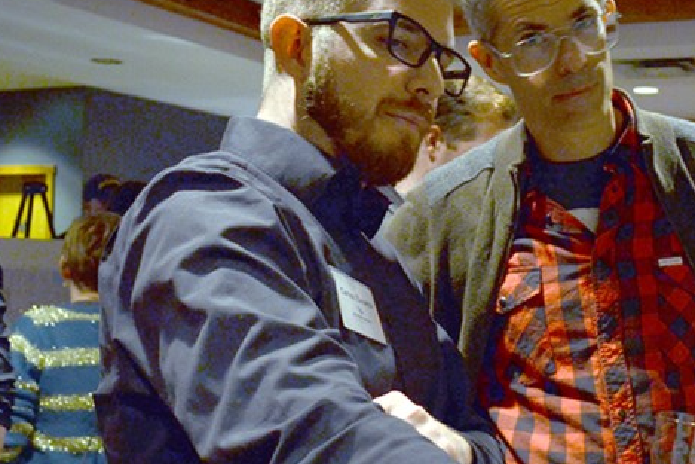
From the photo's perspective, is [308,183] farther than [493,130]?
No

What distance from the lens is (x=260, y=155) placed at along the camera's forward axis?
3.48ft

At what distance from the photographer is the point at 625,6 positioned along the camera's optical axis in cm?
593

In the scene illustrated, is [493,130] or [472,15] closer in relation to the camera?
[472,15]

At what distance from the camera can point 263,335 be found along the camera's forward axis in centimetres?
78

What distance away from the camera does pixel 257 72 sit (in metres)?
7.34

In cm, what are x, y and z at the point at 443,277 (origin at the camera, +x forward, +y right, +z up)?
(156, 14, -7)

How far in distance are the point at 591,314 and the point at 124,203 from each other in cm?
215

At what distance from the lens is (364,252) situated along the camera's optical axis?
117cm

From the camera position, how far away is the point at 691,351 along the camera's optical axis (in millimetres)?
1430

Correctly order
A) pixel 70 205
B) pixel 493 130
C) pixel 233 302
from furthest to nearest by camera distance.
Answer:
pixel 70 205 > pixel 493 130 > pixel 233 302

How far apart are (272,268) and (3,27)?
20.2 feet

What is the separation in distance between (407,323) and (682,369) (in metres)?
0.46

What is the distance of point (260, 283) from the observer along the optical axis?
0.83 meters

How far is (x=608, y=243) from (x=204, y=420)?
2.70 ft

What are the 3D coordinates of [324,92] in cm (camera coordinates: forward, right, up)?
(115, -2, 15)

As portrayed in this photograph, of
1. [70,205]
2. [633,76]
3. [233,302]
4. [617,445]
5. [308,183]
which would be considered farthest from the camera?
[70,205]

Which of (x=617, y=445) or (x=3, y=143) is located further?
(x=3, y=143)

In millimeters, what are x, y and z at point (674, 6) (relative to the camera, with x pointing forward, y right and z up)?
(5743, 1812, 1247)

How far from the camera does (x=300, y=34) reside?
1165mm

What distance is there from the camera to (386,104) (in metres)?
1.16

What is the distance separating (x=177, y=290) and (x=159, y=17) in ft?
18.6

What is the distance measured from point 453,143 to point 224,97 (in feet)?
21.6
